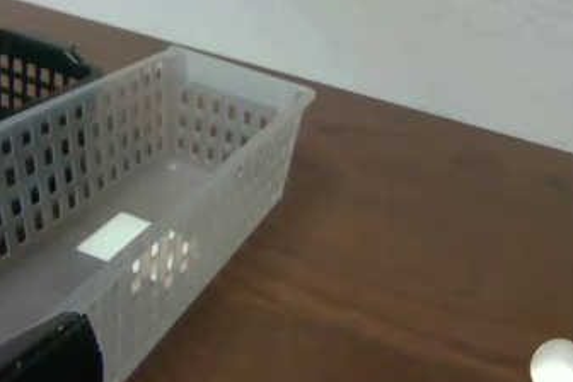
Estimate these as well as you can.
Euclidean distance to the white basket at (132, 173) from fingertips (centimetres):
35
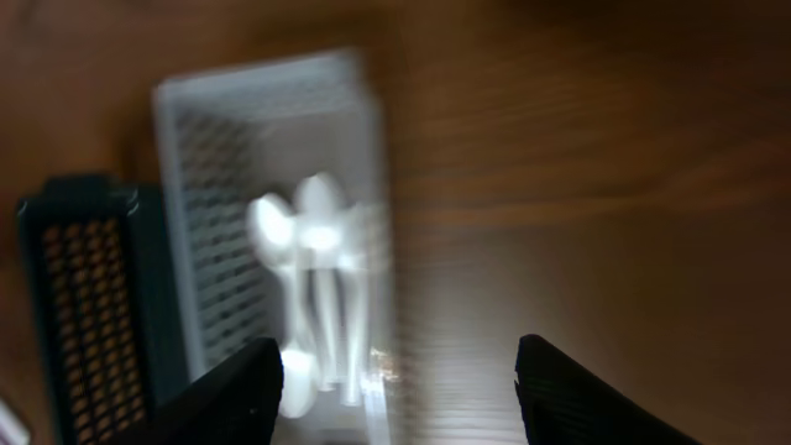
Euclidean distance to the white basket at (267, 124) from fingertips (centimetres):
27
